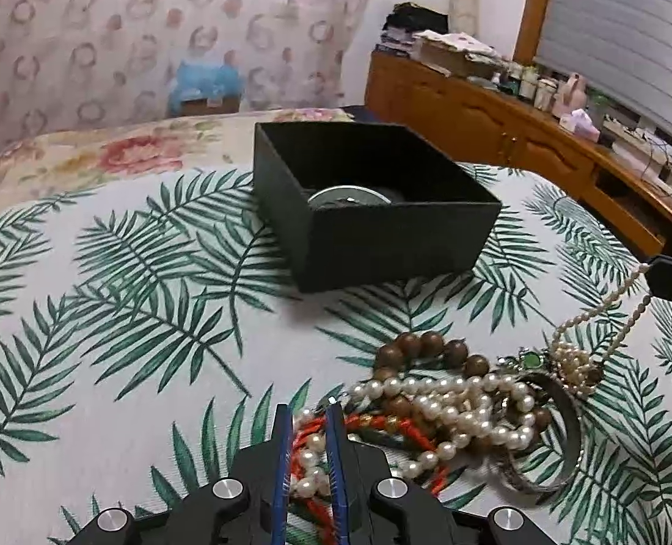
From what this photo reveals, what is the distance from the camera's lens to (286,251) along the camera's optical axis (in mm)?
222

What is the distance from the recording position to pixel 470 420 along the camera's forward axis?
0.135 metres

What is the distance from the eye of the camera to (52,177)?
0.802m

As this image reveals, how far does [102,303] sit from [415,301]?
179mm

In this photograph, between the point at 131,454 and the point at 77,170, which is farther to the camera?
the point at 77,170

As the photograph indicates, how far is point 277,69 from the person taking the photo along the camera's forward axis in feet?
6.113

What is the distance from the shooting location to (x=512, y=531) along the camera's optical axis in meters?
0.057

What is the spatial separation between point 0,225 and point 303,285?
26.3cm

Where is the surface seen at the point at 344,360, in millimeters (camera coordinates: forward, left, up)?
(177, -4, -42)

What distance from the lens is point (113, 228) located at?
23.0cm

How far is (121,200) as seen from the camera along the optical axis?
25.5 centimetres

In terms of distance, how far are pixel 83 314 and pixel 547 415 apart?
247 millimetres

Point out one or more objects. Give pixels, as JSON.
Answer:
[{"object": "fine pearl strand", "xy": [610, 304]}, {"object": "grey metal bangle", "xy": [569, 445]}]

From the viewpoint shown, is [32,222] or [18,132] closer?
[32,222]

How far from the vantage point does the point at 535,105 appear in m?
1.466

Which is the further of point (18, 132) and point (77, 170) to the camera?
point (18, 132)

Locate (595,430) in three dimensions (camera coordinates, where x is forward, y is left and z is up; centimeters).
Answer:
(16.4, -15.2, -8.4)

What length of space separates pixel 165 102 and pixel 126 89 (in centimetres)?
23.4
